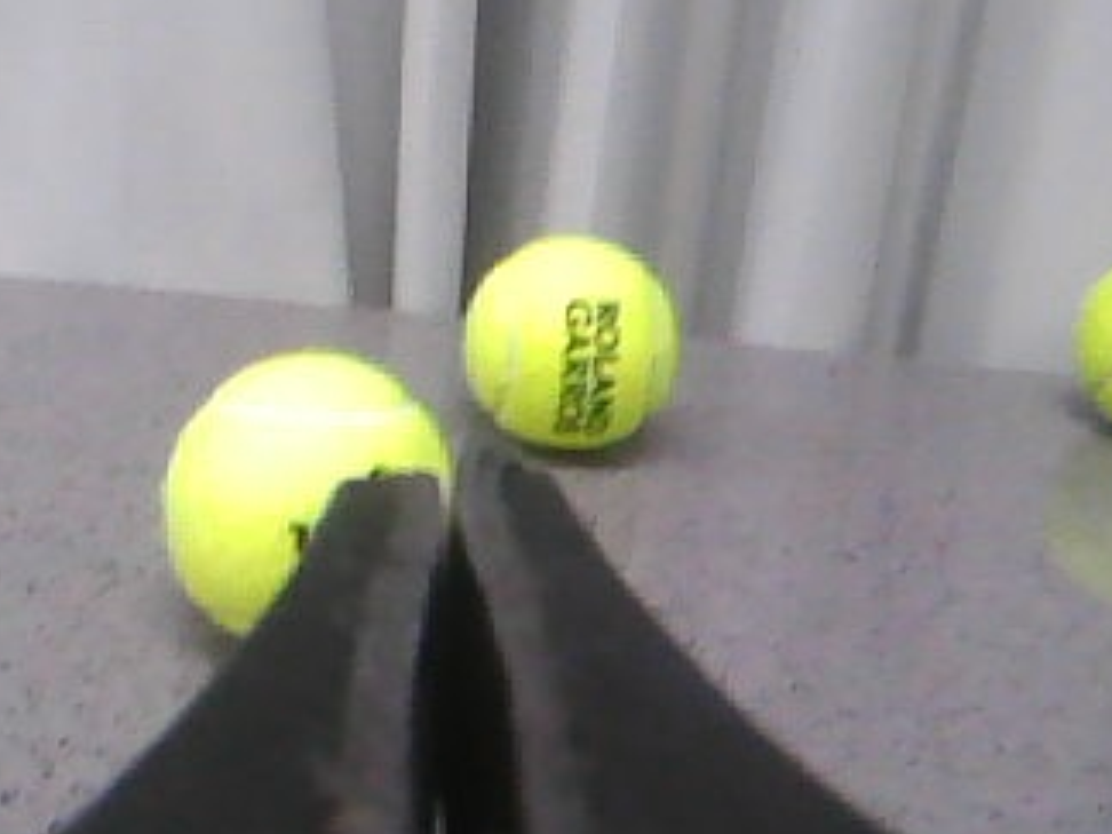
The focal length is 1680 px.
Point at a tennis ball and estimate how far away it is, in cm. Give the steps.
Pixel: (314, 420)
Opposite edges: (168, 556), (399, 383)
Size in the image = sqrt((399 - 168)^2 + (556 - 383)^2) = 289 px
Physical size ≈ 6.7 cm
Depth = focal length * physical size / size in the image = 1680 * 6.7 / 289 = 38.9 cm
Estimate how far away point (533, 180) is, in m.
0.687
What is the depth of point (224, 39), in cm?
65.7
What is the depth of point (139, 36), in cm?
66.0
